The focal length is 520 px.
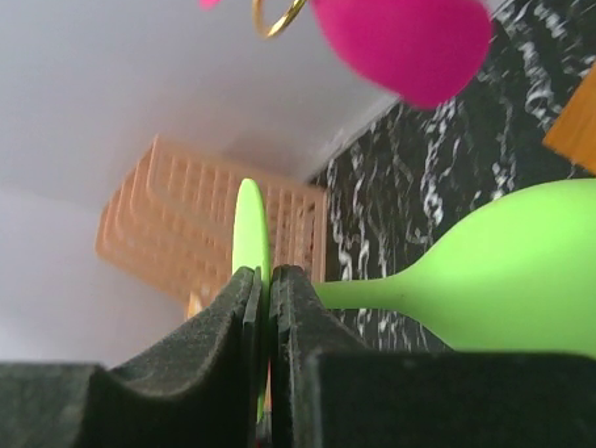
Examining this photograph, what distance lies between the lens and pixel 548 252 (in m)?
0.157

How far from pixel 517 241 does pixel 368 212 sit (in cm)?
53.6

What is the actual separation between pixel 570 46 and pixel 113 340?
0.825 m

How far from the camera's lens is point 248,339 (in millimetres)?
106

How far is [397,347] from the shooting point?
1.939 ft

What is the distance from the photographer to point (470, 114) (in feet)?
1.889

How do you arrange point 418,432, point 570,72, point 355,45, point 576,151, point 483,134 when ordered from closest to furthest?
point 418,432 < point 355,45 < point 576,151 < point 570,72 < point 483,134

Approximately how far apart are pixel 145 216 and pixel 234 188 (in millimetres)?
129

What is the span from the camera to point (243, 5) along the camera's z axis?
0.610 m

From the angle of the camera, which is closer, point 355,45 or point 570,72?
point 355,45

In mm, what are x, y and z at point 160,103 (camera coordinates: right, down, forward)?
(-201, -177, 752)

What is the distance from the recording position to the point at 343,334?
91 mm

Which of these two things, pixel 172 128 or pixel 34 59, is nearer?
pixel 34 59

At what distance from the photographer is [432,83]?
32.9cm

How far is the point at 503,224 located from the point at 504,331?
35 millimetres

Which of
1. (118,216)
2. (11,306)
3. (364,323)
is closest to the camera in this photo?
(364,323)

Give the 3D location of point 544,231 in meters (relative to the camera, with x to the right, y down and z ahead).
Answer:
(0.077, 0.002, 0.161)

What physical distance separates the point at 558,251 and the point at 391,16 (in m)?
0.194

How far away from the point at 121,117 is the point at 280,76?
10.08 inches

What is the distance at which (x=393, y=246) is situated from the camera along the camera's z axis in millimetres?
639

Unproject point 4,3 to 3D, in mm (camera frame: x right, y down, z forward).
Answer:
(-350, -263, 603)

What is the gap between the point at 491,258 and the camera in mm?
164

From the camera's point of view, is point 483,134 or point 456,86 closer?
point 456,86
